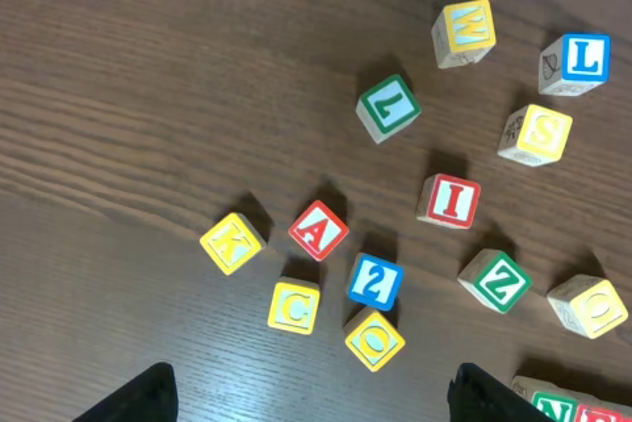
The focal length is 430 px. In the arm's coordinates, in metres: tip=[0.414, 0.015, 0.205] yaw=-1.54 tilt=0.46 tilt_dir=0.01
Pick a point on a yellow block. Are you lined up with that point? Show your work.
Yellow block: pixel (233, 242)
Spot straight below the gripper: (305, 291)
Error right in the picture ~ -0.048 m
Error up in the picture ~ 0.031 m
Picture right, in the arm's axes = (cos(yaw), sin(yaw)) = (cos(-1.54), sin(-1.54)) = (0.031, -1.000)
Picture up, in the arm's axes = (-sin(yaw), cos(yaw)) = (1.000, 0.031)
Move = error right * picture right + error up * picture up = -0.048 * (0.031, -1.000) + 0.031 * (1.000, 0.031) = (0.030, 0.049) m
New position = tip + move = (0.414, 0.015) + (0.030, 0.049) = (0.444, 0.064) m
Distance to move = sqrt(0.030**2 + 0.049**2) = 0.057 m
Lined up (within 0.02 m)? 0.057 >= 0.02, so no
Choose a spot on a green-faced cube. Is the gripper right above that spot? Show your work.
Green-faced cube: pixel (388, 105)
Spot straight below the gripper: (305, 291)
Error right in the picture ~ 0.051 m
Error up in the picture ~ 0.120 m
Picture right, in the arm's axes = (cos(yaw), sin(yaw)) = (cos(-1.54), sin(-1.54)) = (0.031, -1.000)
Picture up, in the arm's axes = (-sin(yaw), cos(yaw)) = (1.000, 0.031)
Move = error right * picture right + error up * picture up = 0.051 * (0.031, -1.000) + 0.120 * (1.000, 0.031) = (0.122, -0.047) m
New position = tip + move = (0.414, 0.015) + (0.122, -0.047) = (0.536, -0.032) m
Distance to move = sqrt(0.122**2 + (-0.047)**2) = 0.131 m
Lined up (within 0.02 m)? 0.131 >= 0.02, so no
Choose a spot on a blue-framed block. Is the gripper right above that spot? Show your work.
Blue-framed block: pixel (584, 78)
Spot straight below the gripper: (305, 291)
Error right in the picture ~ 0.176 m
Error up in the picture ~ 0.140 m
Picture right, in the arm's axes = (cos(yaw), sin(yaw)) = (cos(-1.54), sin(-1.54)) = (0.031, -1.000)
Picture up, in the arm's axes = (-sin(yaw), cos(yaw)) = (1.000, 0.031)
Move = error right * picture right + error up * picture up = 0.176 * (0.031, -1.000) + 0.140 * (1.000, 0.031) = (0.145, -0.172) m
New position = tip + move = (0.414, 0.015) + (0.145, -0.172) = (0.559, -0.157) m
Distance to move = sqrt(0.145**2 + (-0.172)**2) = 0.225 m
Lined up (within 0.02 m)? 0.225 >= 0.02, so no
